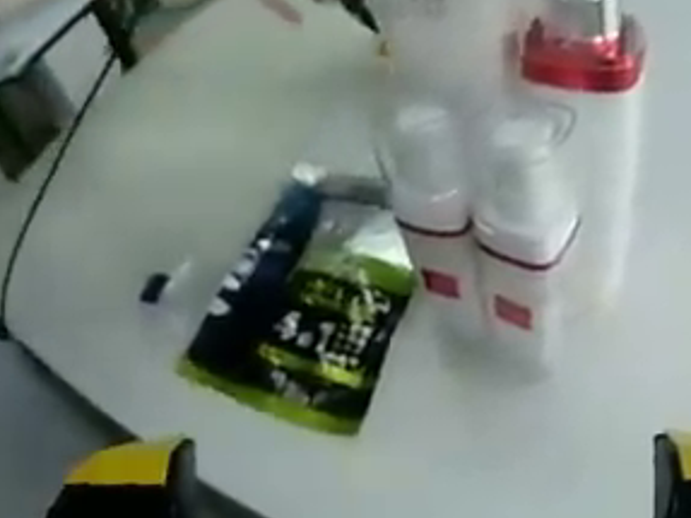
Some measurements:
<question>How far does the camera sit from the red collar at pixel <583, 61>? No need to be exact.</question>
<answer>The camera is 13 centimetres from the red collar at pixel <583, 61>.</answer>
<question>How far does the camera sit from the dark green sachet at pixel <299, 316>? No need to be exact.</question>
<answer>The camera is 27 centimetres from the dark green sachet at pixel <299, 316>.</answer>
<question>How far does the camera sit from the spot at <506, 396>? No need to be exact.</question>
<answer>The camera is 20 centimetres from the spot at <506, 396>.</answer>
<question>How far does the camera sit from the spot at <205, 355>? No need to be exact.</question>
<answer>The camera is 27 centimetres from the spot at <205, 355>.</answer>
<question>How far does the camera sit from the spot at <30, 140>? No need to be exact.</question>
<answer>The camera is 159 centimetres from the spot at <30, 140>.</answer>
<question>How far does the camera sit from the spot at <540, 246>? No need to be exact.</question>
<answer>The camera is 14 centimetres from the spot at <540, 246>.</answer>
